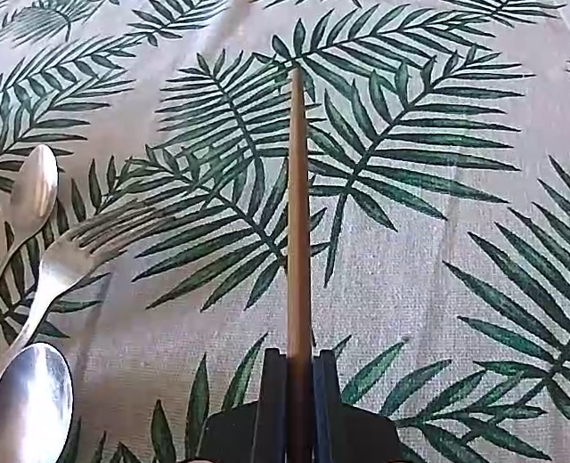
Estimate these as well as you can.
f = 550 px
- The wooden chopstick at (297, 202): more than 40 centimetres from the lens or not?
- nope
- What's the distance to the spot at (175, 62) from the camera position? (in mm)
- about 296 millimetres
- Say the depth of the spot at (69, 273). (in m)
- about 0.188 metres
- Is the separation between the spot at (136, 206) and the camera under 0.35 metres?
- yep
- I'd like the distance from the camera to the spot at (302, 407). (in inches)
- about 4.3 inches
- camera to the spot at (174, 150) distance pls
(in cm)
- about 24.5 centimetres
